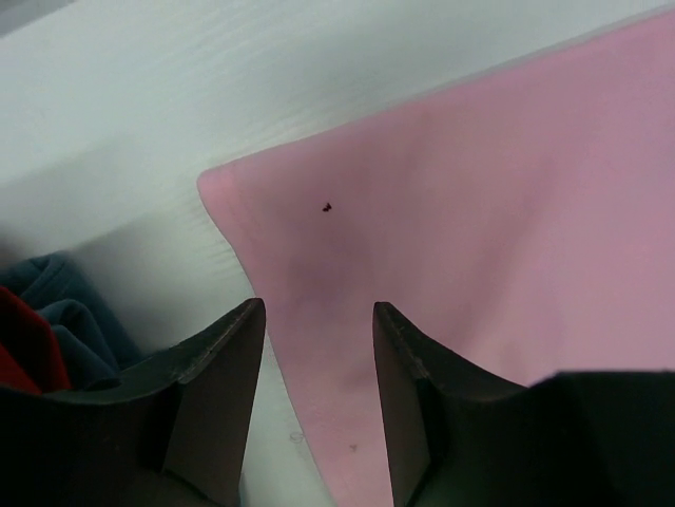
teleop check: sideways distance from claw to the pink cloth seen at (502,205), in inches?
Right by 2.9 in

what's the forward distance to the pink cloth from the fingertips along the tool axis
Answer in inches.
1.7 in

